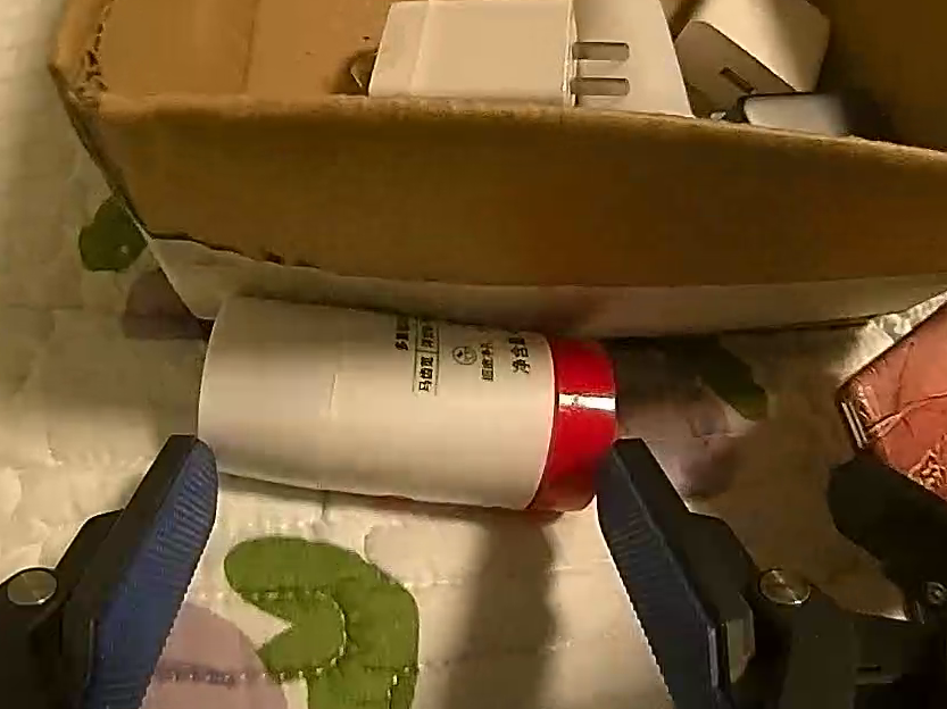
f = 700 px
**Sorting the white bottle at [395, 419] and the red cap at [582, 441] by pixel x in descending order, which comes first, the red cap at [582, 441] or the white bottle at [395, 419]?**
the red cap

**Looking through the back of a transparency of this image, is the white bottle at [395, 419] on the left or right of the red cap at [582, 441]?**
right

